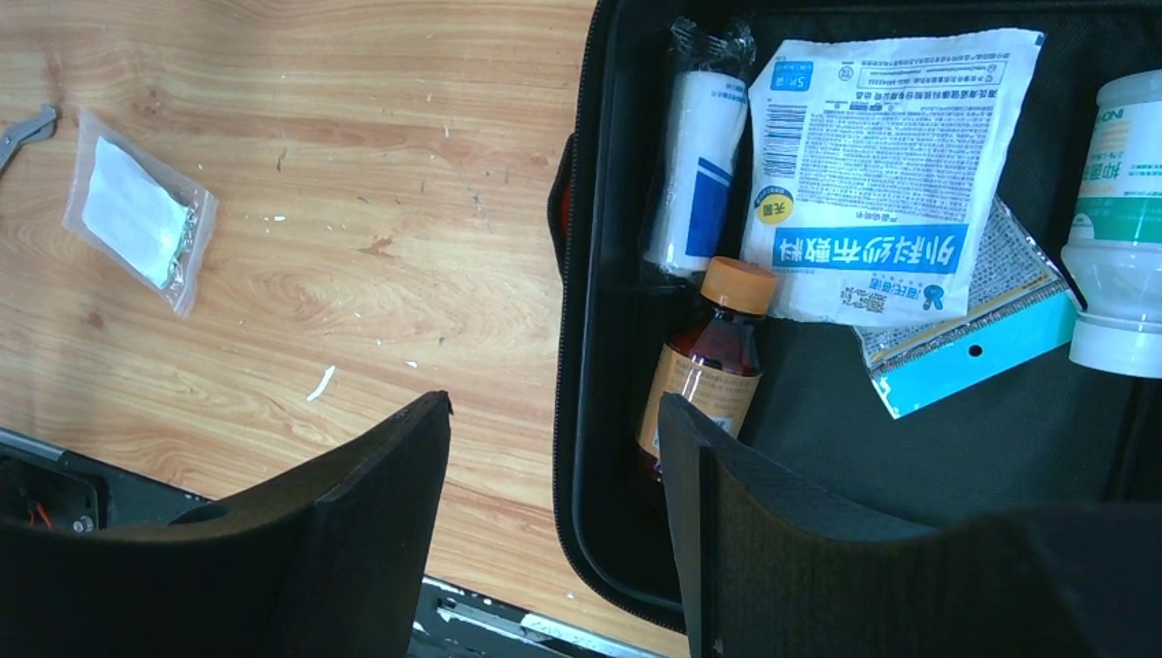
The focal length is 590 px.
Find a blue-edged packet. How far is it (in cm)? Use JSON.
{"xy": [959, 350], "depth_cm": 24.0}
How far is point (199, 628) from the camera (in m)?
0.06
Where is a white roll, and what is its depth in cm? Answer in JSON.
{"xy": [696, 172], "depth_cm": 24.1}
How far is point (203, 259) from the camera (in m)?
0.39
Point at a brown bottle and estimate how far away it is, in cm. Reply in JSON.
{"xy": [714, 357], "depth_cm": 24.1}
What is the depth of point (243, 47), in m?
0.35
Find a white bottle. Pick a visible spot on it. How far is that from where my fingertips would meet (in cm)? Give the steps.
Where the fingertips would meet: at (552, 403), depth ≈ 14.9 cm
White bottle: at (1117, 261), depth ≈ 19.7 cm
Ahead = object depth - fingertip depth = 19.7 - 14.9 = 4.8 cm
Right of the fingertips ≈ 18.8 cm
Down from the fingertips ≈ -4.1 cm
Total distance = sqrt(ahead^2 + right^2 + down^2) = sqrt(4.8^2 + 18.8^2 + (-4.1)^2) = 19.8 cm
